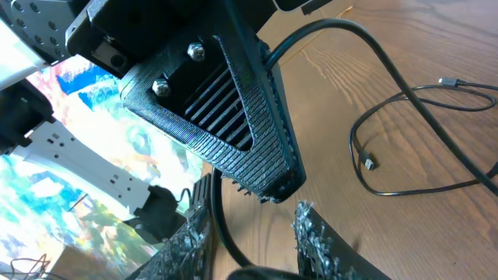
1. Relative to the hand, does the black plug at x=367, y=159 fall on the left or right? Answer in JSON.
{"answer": "right"}
